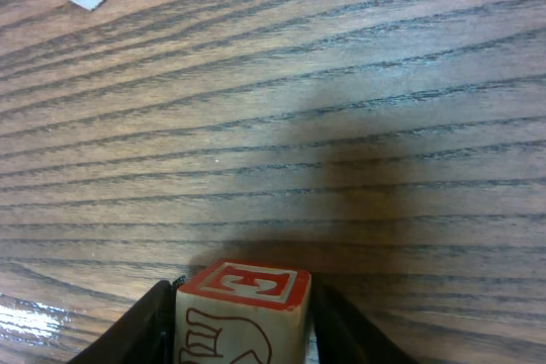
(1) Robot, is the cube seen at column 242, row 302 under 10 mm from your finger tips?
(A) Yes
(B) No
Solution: B
